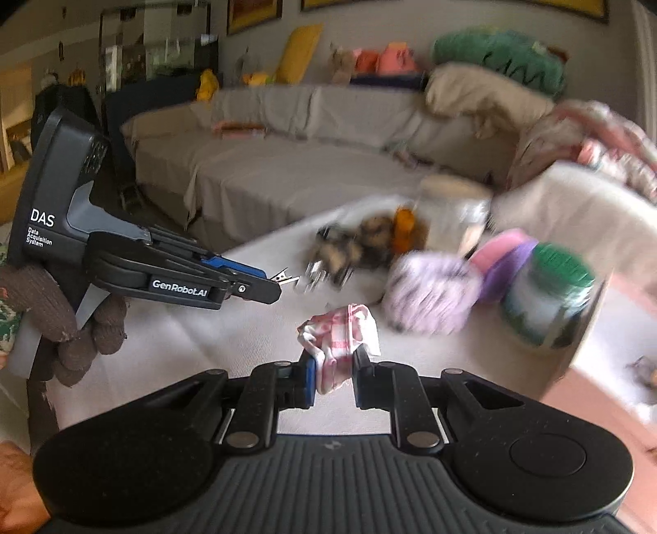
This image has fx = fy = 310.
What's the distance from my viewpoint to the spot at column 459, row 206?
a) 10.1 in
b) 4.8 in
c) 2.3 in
a
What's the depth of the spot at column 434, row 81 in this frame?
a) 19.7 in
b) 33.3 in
b
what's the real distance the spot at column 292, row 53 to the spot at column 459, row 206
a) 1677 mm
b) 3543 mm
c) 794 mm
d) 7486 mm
a
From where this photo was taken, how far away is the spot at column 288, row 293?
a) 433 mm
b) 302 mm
b
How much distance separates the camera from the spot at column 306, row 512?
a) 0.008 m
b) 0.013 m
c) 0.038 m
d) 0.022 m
c
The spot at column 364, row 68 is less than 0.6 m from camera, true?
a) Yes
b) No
b
